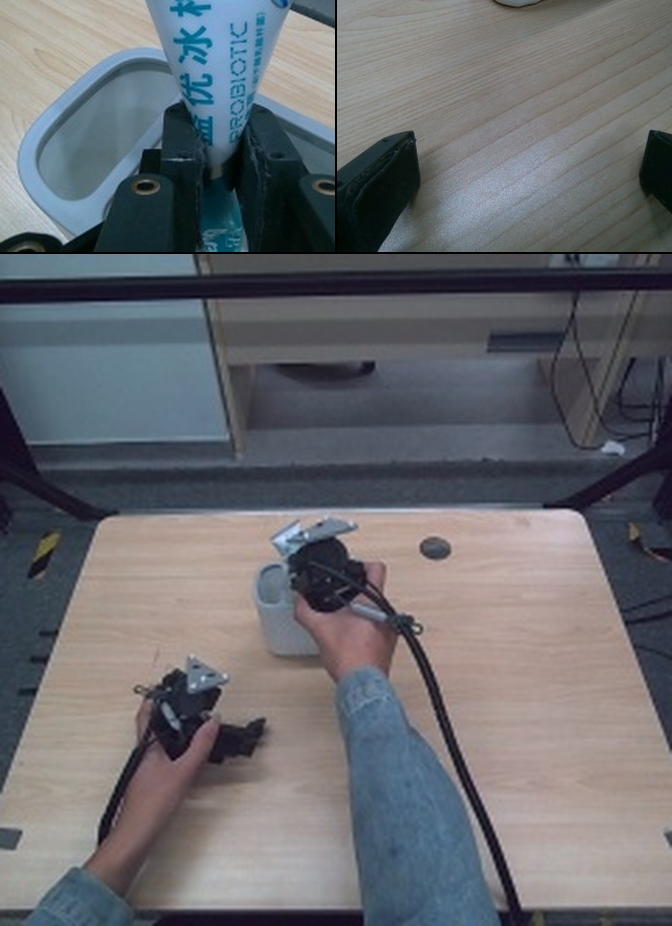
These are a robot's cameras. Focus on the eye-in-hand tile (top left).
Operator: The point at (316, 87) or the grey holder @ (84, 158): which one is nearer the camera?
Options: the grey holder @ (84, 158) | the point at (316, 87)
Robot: the grey holder @ (84, 158)
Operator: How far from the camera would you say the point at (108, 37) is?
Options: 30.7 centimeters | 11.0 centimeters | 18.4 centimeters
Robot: 30.7 centimeters
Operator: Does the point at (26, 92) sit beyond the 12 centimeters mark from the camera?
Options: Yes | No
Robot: Yes
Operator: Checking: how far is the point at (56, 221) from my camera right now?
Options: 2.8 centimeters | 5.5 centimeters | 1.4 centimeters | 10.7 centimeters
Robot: 10.7 centimeters
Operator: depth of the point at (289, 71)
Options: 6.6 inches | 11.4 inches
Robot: 11.4 inches
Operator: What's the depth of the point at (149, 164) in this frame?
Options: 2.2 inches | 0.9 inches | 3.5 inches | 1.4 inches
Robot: 3.5 inches
